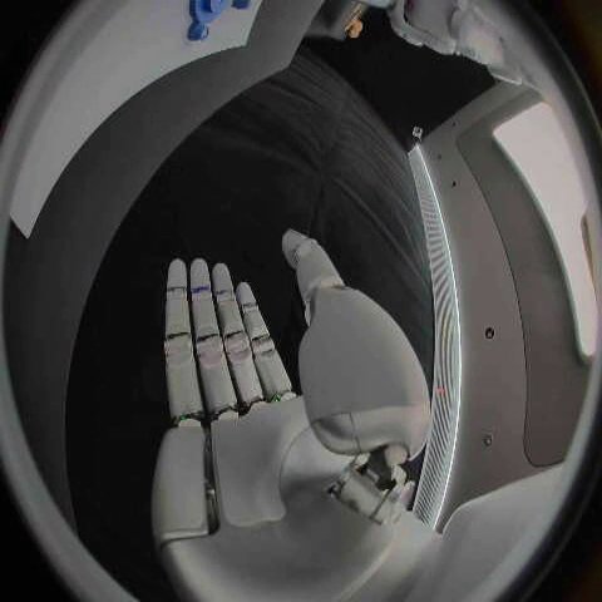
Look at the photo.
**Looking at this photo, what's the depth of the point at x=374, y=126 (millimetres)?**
1379 millimetres

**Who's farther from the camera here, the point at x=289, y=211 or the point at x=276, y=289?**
the point at x=289, y=211

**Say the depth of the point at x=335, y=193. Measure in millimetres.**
816 millimetres

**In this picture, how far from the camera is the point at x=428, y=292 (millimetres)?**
1241 millimetres

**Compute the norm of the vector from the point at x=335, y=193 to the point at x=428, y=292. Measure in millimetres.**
1136 millimetres

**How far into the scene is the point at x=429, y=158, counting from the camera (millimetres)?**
1523 millimetres

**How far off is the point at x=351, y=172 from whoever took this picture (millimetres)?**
938 millimetres

